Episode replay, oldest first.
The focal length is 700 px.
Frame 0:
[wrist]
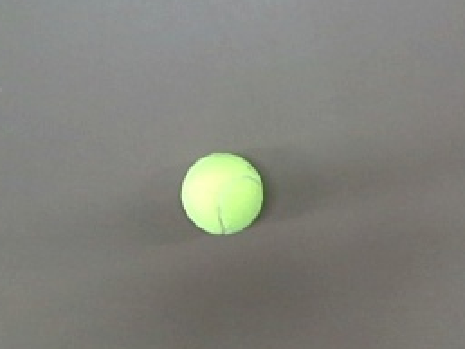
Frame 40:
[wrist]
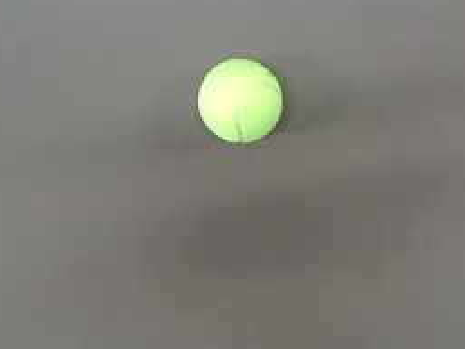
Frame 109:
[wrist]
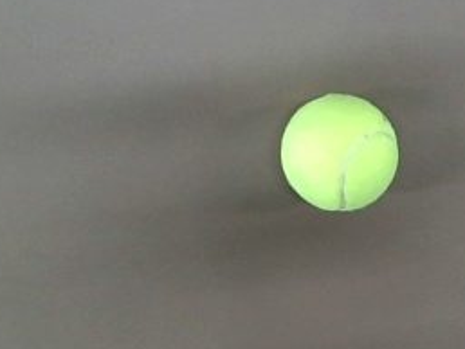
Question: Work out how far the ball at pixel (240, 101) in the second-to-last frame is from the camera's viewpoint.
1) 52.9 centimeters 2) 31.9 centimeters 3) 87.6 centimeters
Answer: 1)

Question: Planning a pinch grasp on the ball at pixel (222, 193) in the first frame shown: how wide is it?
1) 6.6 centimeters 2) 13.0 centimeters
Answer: 1)

